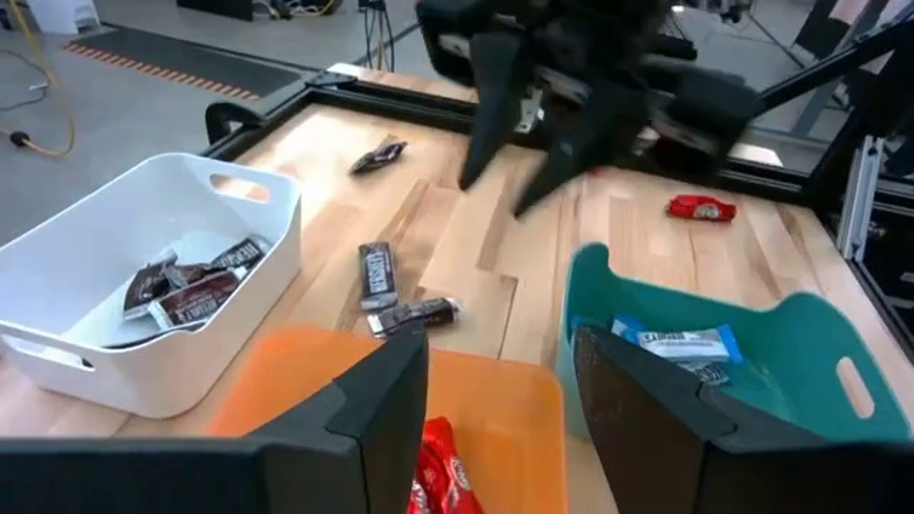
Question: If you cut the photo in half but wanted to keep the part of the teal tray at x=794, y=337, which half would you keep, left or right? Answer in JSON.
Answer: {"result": "right"}

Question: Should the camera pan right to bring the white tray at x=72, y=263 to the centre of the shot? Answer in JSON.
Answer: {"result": "no"}

